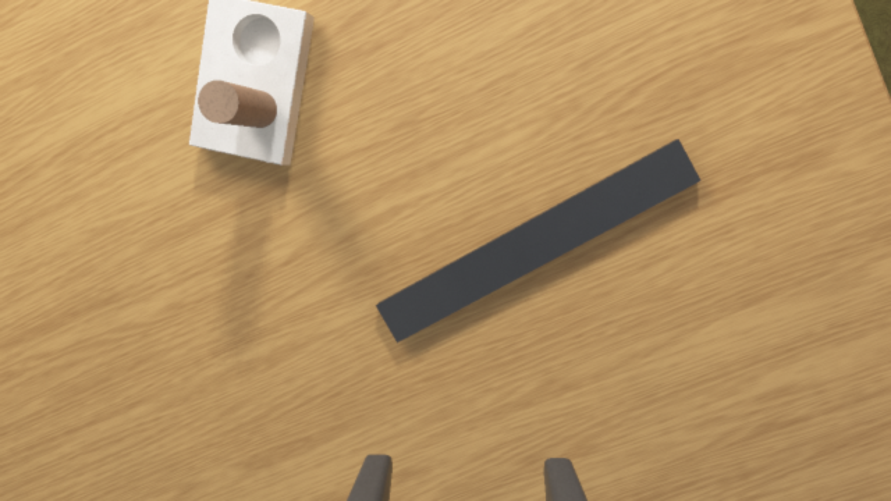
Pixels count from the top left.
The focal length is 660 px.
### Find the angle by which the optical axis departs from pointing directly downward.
10 deg

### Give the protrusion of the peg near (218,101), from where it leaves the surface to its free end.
4.8 cm

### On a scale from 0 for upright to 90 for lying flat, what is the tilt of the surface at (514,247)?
90 deg

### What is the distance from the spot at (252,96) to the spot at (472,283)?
14.7 cm

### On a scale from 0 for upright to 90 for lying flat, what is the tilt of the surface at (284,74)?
90 deg

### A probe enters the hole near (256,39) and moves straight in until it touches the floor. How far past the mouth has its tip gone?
1.0 cm

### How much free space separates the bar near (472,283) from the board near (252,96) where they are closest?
9.1 cm

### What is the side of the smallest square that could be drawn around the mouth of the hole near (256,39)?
2.6 cm

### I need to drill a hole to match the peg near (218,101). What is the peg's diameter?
2.0 cm

